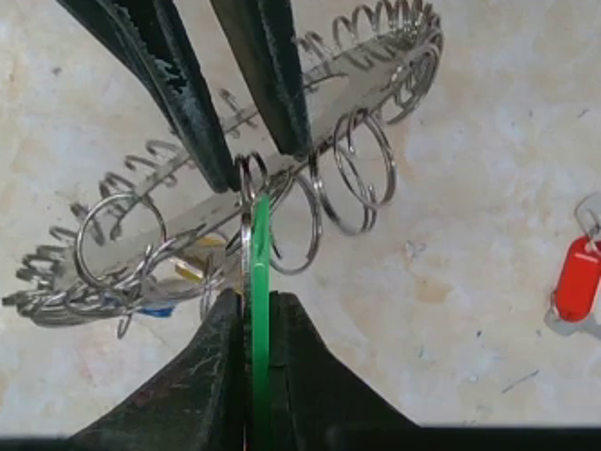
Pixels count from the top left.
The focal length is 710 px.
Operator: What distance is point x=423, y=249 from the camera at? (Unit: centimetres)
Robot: Approx. 38.3 centimetres
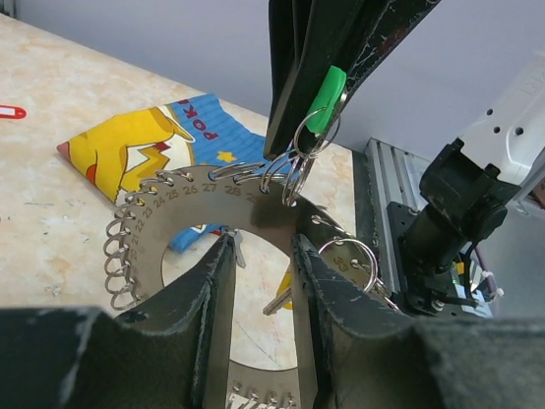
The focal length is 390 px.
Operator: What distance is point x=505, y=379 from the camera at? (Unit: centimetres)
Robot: Approx. 3.2 centimetres
